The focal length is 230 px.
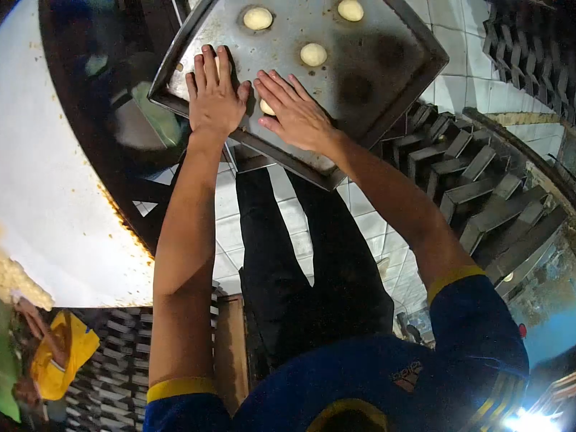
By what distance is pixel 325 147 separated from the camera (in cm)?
38.8

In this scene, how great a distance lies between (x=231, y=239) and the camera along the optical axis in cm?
144.7

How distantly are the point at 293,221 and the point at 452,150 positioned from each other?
1030mm

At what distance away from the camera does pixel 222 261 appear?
1536mm

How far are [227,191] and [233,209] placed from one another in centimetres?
13.0

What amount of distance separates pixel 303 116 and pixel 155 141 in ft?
1.260

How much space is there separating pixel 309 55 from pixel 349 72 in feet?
0.320

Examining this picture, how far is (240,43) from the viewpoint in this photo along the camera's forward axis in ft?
1.071

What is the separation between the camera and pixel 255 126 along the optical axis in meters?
0.443

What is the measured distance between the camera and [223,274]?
1636 millimetres

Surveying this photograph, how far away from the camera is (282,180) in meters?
1.262

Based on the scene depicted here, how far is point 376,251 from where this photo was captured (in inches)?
68.90

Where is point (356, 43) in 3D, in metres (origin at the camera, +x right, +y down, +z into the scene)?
(0.140, -0.352, 0.340)

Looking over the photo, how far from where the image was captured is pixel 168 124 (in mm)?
486

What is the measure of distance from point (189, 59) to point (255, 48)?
0.129m

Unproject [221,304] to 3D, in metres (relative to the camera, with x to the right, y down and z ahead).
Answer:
(-0.563, 0.740, 1.727)

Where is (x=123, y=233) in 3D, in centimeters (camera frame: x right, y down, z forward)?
(-25.9, 2.7, 28.5)
